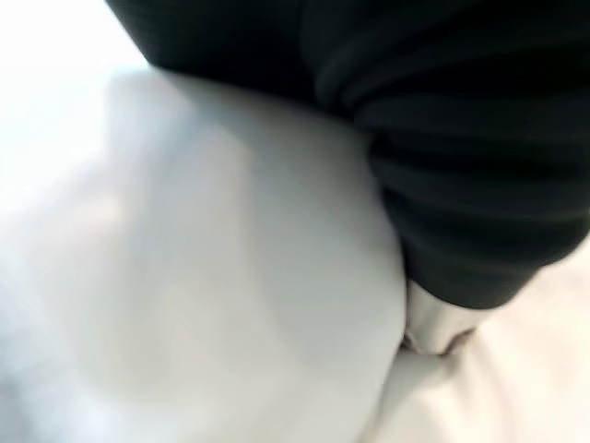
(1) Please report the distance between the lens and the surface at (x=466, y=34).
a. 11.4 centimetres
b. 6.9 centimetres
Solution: b. 6.9 centimetres
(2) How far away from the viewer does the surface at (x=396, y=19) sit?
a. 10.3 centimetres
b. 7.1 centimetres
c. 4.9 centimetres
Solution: b. 7.1 centimetres
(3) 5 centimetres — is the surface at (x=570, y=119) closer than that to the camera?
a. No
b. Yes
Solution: a. No
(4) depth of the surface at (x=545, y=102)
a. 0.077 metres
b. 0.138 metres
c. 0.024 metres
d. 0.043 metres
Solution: a. 0.077 metres
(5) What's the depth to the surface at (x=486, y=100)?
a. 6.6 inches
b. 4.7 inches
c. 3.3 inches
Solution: c. 3.3 inches
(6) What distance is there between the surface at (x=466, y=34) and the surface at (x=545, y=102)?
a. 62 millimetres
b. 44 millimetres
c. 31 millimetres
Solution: c. 31 millimetres
